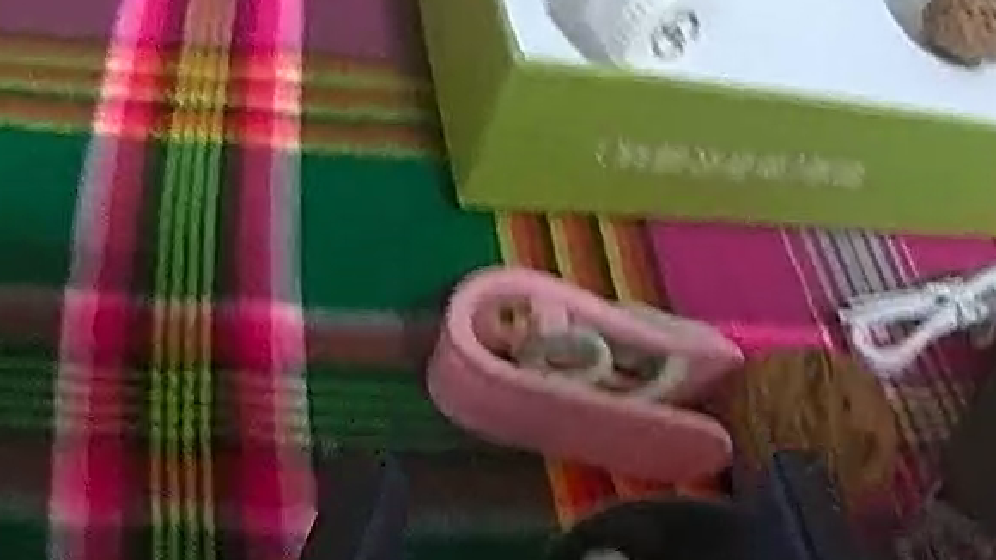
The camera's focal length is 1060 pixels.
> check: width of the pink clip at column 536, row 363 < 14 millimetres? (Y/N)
N
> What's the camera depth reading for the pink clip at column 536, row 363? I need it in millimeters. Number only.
165
